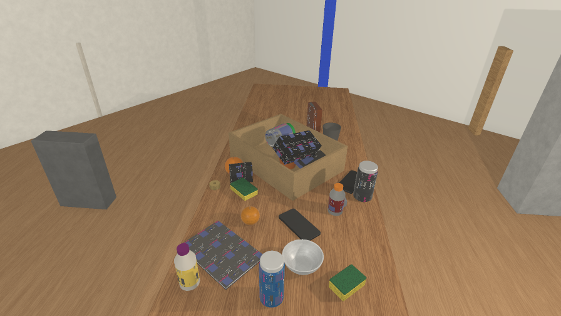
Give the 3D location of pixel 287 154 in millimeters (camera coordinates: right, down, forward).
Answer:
(26, -13, 1183)

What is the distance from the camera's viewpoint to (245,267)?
0.92 metres

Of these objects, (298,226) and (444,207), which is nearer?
(298,226)

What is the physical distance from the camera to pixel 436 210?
2374 mm

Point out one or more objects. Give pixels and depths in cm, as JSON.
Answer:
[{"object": "phone", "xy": [299, 225], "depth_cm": 106.4}, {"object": "bottle", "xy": [336, 200], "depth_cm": 108.3}, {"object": "box", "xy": [241, 171], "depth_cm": 123.6}, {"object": "book", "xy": [223, 254], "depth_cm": 95.5}]

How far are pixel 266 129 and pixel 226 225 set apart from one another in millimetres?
572

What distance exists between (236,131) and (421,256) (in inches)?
56.31

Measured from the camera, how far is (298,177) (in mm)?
1146

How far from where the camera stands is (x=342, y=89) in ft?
7.14

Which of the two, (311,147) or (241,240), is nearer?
(241,240)

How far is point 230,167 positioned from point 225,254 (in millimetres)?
370

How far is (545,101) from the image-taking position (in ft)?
7.04

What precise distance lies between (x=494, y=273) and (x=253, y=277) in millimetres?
1721

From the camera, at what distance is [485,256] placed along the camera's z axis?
2.02 m

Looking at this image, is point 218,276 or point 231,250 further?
point 231,250

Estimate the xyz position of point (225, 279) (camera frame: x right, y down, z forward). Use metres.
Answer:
(-0.152, 0.332, 0.882)

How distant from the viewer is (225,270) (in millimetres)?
906

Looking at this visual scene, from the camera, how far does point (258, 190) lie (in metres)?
1.23
